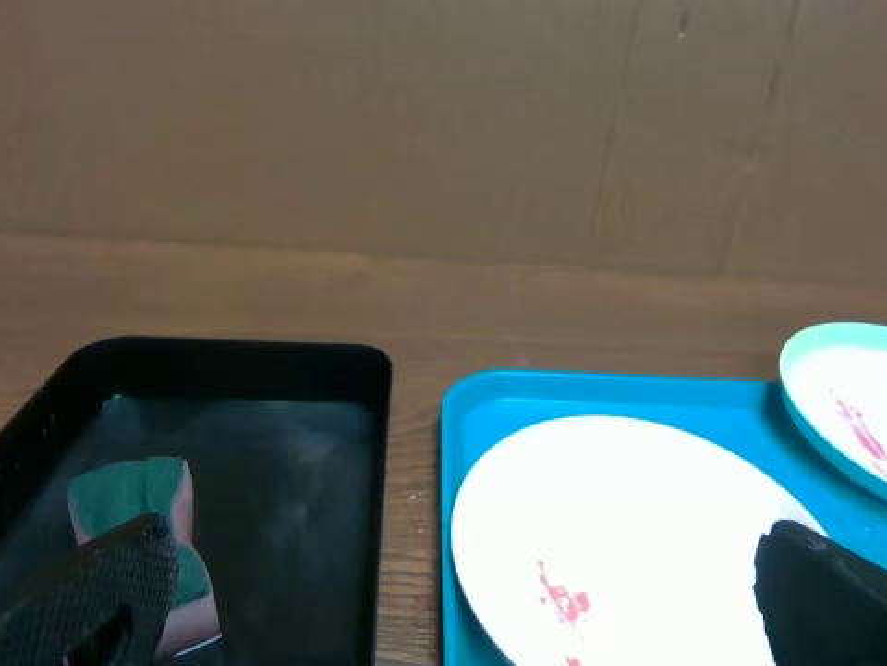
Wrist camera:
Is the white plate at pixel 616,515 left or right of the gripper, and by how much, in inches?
3.1 in right to line up with the white plate at pixel 616,515.
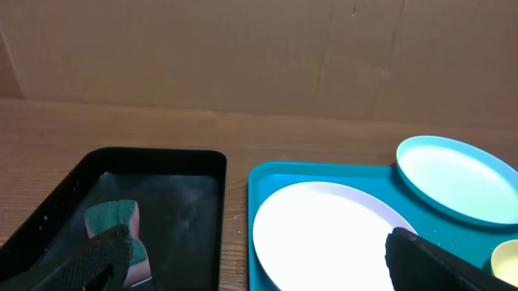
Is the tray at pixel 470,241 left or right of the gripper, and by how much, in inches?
10.2 in right to line up with the tray at pixel 470,241.
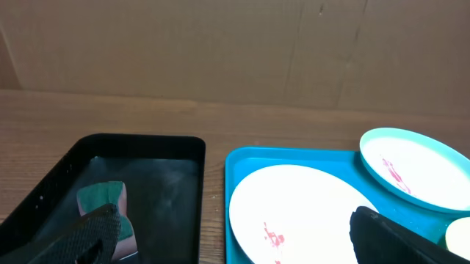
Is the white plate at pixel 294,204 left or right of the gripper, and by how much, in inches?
3.1 in right to line up with the white plate at pixel 294,204.
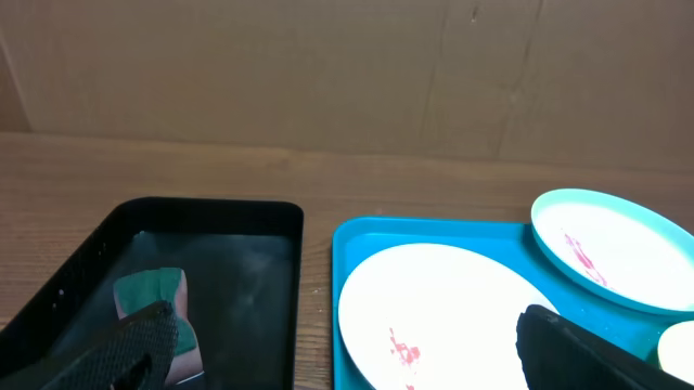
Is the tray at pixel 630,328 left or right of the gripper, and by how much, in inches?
10.0 in right to line up with the tray at pixel 630,328.
